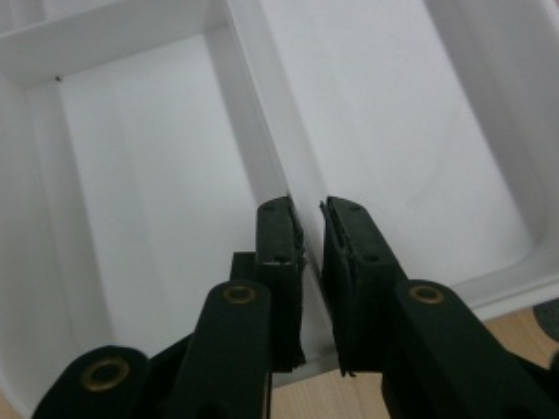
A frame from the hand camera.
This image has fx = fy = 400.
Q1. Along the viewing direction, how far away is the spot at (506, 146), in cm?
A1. It's 17.4cm away.

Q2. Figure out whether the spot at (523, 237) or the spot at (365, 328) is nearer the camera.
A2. The spot at (365, 328), it seems.

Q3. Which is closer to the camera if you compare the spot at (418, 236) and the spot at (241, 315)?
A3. The spot at (241, 315) is closest.

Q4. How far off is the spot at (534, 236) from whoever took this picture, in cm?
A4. 17.0cm, roughly.

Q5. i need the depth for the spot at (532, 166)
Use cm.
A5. 17.1cm from the camera.

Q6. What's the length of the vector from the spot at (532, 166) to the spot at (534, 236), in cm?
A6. I get 3.0cm.

